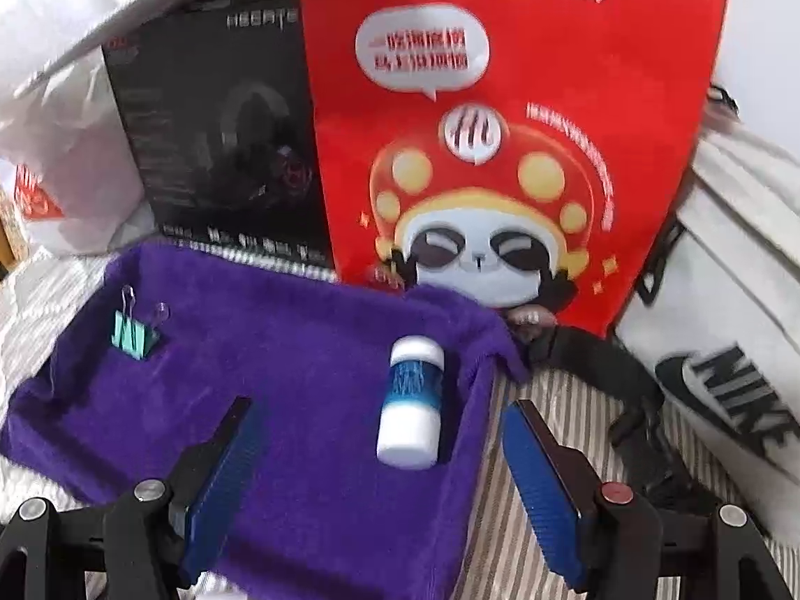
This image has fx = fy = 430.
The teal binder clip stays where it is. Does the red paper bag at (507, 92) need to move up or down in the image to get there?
down
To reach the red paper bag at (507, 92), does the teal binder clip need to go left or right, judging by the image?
right
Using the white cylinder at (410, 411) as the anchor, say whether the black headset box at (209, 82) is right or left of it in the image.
left
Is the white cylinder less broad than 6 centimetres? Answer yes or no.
Yes.
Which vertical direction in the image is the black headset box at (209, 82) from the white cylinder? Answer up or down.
up
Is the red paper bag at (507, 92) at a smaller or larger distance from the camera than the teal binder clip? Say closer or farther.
closer
